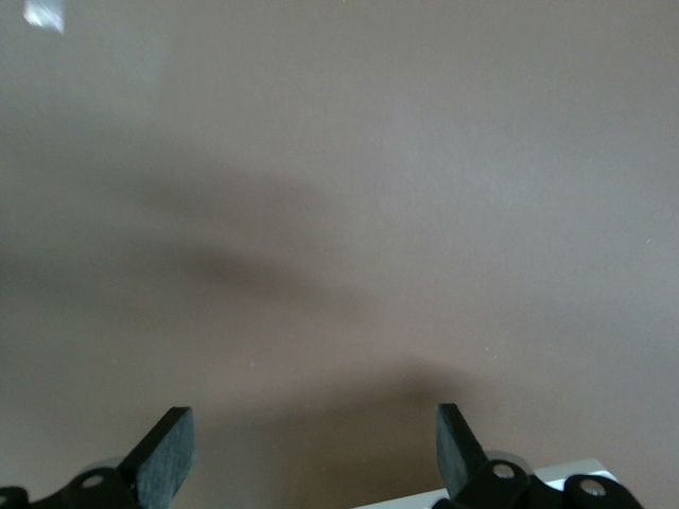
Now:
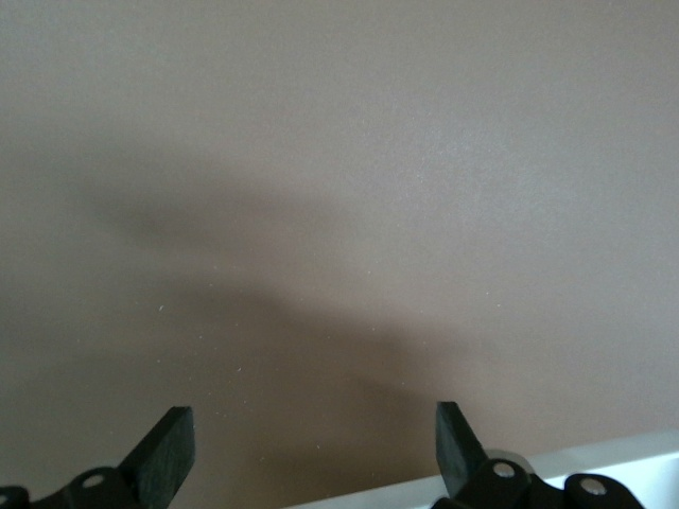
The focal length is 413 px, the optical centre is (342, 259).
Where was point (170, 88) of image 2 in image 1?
[261, 215]
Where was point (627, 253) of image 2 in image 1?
[590, 318]
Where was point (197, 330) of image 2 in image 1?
[278, 378]
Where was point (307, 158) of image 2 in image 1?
[356, 259]
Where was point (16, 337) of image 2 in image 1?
[150, 385]
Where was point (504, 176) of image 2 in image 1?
[498, 267]
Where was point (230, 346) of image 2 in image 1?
[301, 389]
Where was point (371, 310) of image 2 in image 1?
[403, 362]
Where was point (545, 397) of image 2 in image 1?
[532, 421]
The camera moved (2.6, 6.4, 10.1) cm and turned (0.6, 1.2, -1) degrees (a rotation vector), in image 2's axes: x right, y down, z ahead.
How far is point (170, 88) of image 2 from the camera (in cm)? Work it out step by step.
In image 1: (261, 215)
Lens distortion: small
Without the rotation = (261, 215) rotated by (-0.6, -1.2, 1) degrees = (253, 218)
Parallax in y = 218 - 88 = 130 px
Pixels from centre = 218 - 259 = -41 px
Depth = (focal length * move down - pixels from centre * move ahead) / parallax = (413 * 6.4 - (-41) * 10.1) / 130 = (2643.2 - (-414.1)) / 130 = 3057.3 / 130 = 23.5 cm
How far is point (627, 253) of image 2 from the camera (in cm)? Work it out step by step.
In image 1: (590, 318)
Lens distortion: small
Without the rotation = (590, 318) rotated by (-0.6, -1.2, 1) degrees = (578, 326)
Parallax in y = 326 - 253 = 73 px
Pixels from centre = 326 - 259 = 67 px
Depth = (focal length * move down - pixels from centre * move ahead) / parallax = (413 * 6.4 - 67 * 10.1) / 73 = (2643.2 - 676.7) / 73 = 1966.5 / 73 = 26.9 cm
